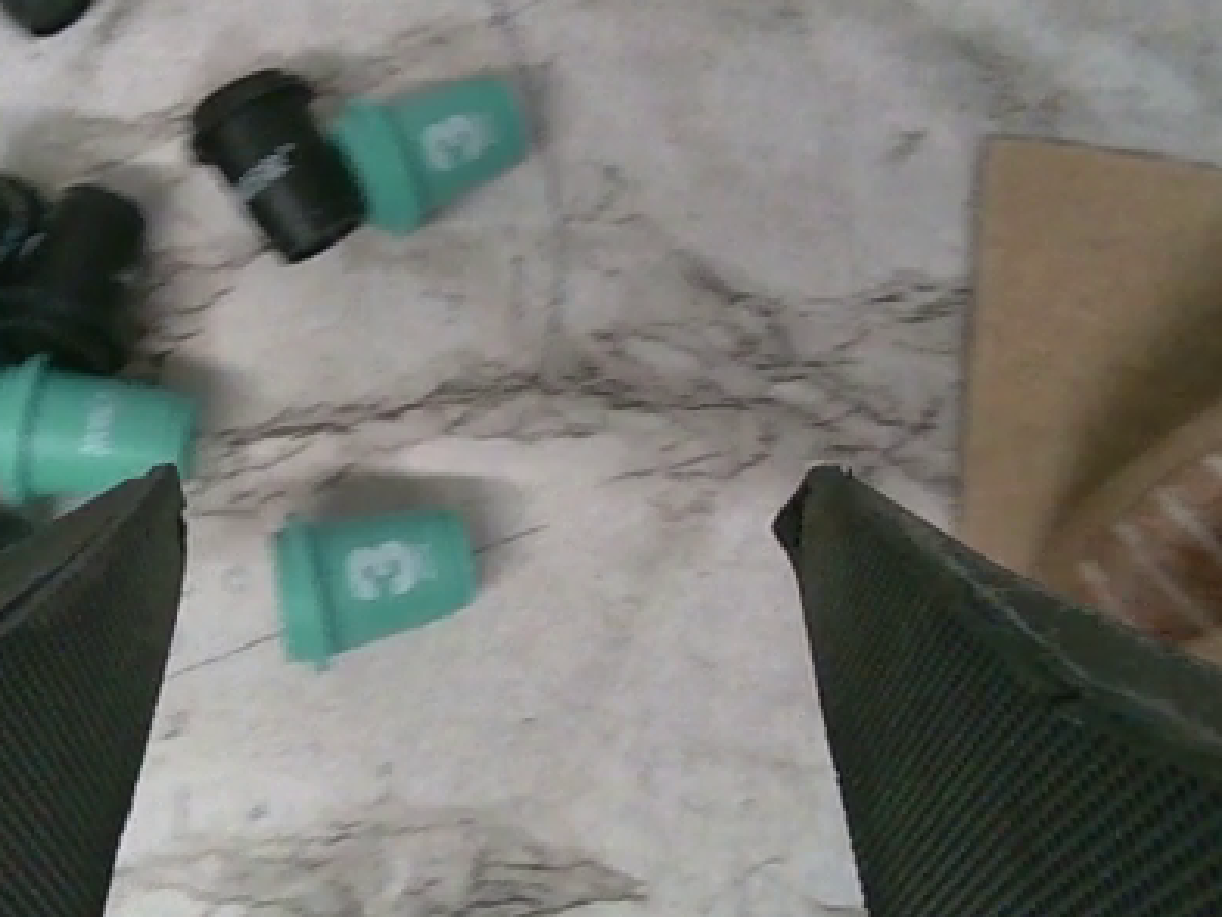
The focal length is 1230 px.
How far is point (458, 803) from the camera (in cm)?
28.4
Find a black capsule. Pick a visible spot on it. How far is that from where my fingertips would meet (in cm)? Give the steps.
Where the fingertips would meet: at (460, 509), depth ≈ 14.9 cm
Black capsule: at (256, 129), depth ≈ 29.9 cm
Forward = object depth - fingertip depth = 29.9 - 14.9 = 15.0 cm
Right of the fingertips ≈ -5.6 cm
Down from the fingertips ≈ -7.5 cm
Straight-line distance = √(forward² + right² + down²) = √(15.0² + (-5.6)² + (-7.5)²) = 17.7 cm
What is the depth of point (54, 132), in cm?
33.3
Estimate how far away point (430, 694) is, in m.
0.29
